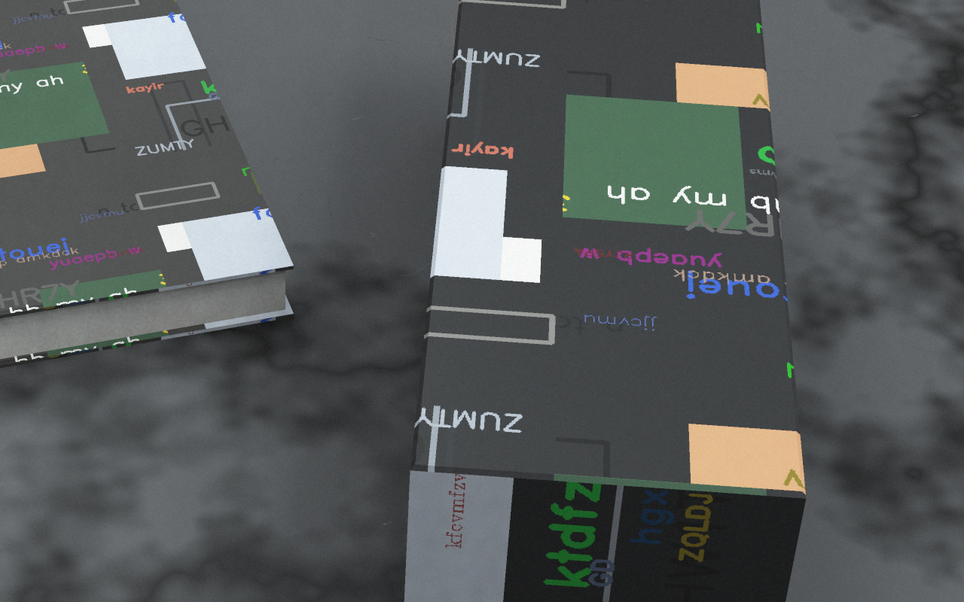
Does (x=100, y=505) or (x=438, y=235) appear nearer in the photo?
(x=438, y=235)

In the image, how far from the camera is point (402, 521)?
0.49 metres

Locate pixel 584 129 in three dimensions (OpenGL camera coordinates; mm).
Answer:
(22, 37, -478)

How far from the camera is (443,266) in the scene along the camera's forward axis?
17.28 inches

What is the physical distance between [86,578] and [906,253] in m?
0.23

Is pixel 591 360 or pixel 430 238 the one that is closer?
pixel 591 360

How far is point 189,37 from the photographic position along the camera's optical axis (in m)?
0.60

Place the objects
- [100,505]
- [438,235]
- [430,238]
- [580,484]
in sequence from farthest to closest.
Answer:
1. [430,238]
2. [100,505]
3. [438,235]
4. [580,484]

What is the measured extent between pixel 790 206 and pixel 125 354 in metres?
0.18

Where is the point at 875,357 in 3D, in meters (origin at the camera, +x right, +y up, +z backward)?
(0.094, -0.014, -0.537)

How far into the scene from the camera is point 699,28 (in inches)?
20.13

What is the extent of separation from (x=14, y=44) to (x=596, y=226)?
211mm

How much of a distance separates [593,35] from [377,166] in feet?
0.32

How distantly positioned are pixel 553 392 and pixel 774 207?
0.08 m

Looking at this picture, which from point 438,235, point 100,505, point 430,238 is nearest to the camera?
point 438,235

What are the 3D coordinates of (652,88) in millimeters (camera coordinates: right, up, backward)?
(37, 46, -491)

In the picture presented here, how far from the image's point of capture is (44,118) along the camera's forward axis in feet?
1.87

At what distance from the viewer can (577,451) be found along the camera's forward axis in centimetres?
40.0

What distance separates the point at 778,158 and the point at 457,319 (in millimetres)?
196

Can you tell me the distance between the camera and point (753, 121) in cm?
48.3

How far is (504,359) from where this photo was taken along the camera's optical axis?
41.8 centimetres

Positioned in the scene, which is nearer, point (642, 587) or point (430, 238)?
point (642, 587)

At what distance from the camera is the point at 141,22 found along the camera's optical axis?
606mm
